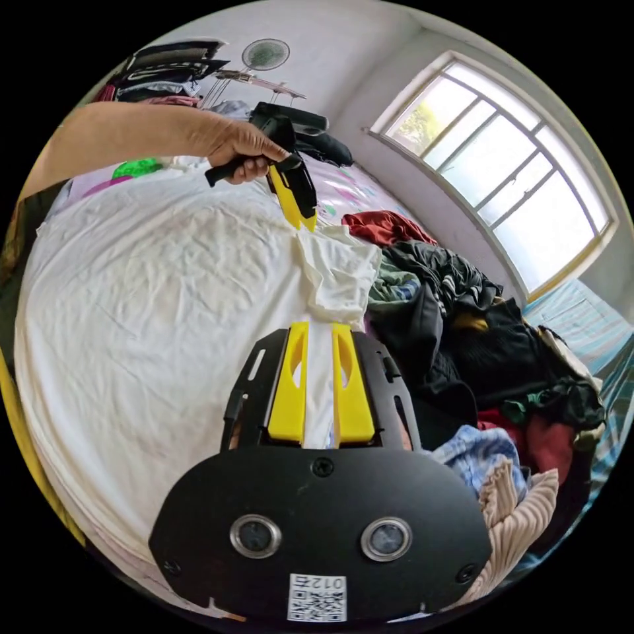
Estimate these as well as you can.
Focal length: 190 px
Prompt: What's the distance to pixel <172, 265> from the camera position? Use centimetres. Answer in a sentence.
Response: Pixel <172, 265> is at a depth of 18.5 centimetres.

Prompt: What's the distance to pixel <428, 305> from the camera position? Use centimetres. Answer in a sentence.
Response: Pixel <428, 305> is at a depth of 31.1 centimetres.

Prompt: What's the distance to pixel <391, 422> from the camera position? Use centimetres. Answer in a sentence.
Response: Pixel <391, 422> is at a depth of 6.1 centimetres.

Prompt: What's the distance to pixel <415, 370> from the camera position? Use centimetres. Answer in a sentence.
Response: Pixel <415, 370> is at a depth of 29.1 centimetres.

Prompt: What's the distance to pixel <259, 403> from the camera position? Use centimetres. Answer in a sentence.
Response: Pixel <259, 403> is at a depth of 6.7 centimetres.

